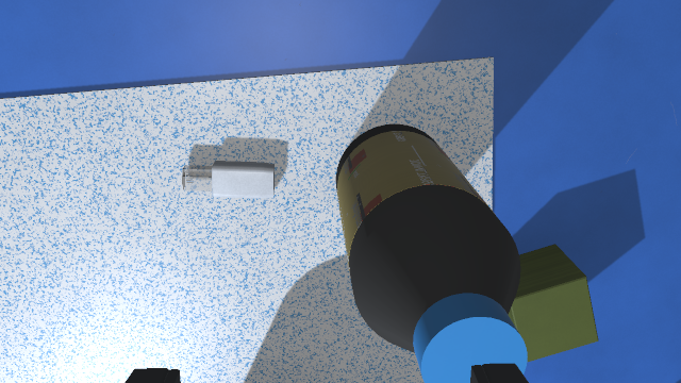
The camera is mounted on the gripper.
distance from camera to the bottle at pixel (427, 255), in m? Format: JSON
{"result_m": 0.19}
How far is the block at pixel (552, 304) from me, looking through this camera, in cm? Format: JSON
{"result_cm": 30}
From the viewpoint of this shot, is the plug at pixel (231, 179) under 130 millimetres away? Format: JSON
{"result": false}
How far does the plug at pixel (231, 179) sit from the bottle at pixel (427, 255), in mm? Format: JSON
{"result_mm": 141}
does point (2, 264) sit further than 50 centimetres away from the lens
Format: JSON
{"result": false}
